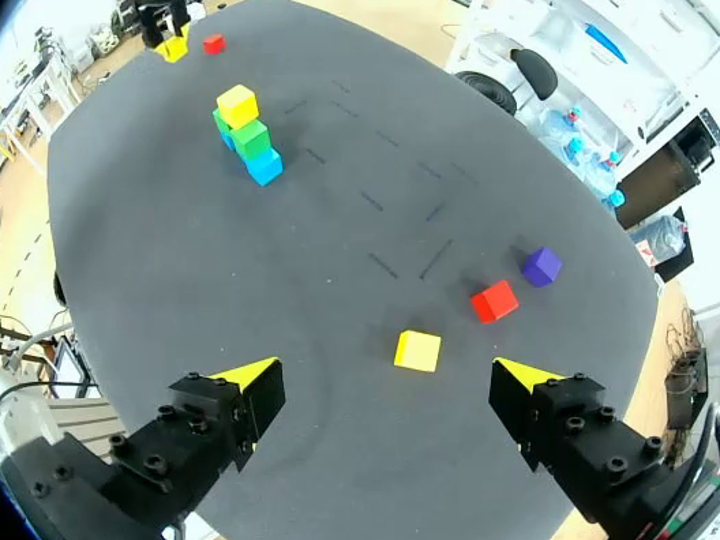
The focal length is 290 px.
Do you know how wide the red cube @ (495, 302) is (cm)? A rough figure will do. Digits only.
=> 4
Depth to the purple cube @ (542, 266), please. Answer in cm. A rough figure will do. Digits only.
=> 28
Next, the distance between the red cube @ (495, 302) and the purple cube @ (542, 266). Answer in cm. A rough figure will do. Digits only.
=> 8
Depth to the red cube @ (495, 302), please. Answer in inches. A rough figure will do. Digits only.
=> 10
